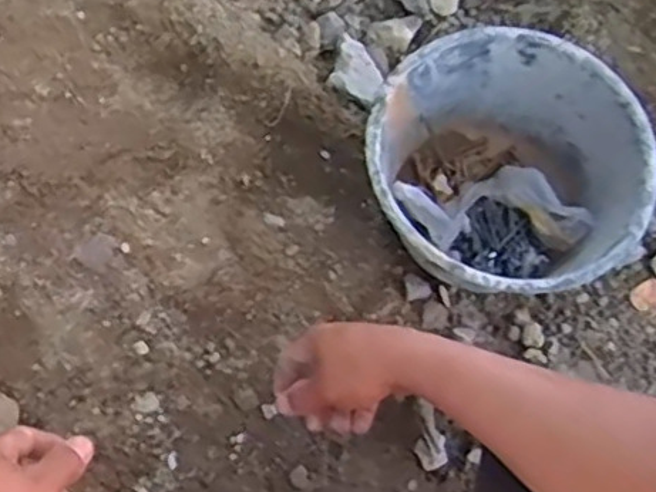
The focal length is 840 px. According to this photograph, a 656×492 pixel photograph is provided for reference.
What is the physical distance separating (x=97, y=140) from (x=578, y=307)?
0.539 m

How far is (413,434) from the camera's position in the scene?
845 mm

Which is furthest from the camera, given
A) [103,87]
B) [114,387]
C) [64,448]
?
[103,87]

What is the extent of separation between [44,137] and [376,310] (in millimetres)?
381

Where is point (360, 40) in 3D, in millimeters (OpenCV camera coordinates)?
(38, -241, 982)

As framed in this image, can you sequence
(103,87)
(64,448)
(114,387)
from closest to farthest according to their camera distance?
(64,448)
(114,387)
(103,87)

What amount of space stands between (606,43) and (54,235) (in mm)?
662

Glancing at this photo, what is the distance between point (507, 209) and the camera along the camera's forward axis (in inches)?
34.77

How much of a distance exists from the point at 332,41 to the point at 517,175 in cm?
26.9

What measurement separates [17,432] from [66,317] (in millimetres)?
241

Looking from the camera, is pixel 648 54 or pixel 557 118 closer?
pixel 557 118

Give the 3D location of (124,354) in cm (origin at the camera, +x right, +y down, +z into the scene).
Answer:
(-19.1, 10.2, 78.8)

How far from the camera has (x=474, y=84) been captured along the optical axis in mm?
877

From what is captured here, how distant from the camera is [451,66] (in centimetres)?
85.1

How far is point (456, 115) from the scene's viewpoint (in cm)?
96.8

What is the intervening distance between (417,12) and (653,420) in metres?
0.609

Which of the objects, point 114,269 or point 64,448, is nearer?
point 64,448

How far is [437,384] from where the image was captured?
2.016 feet

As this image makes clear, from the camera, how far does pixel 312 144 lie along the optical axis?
3.021 feet

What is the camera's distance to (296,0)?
991 millimetres

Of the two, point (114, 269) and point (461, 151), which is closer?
point (114, 269)

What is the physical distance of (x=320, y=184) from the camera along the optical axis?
92.1cm

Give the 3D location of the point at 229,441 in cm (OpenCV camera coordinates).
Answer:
(-9.3, 18.5, 80.4)
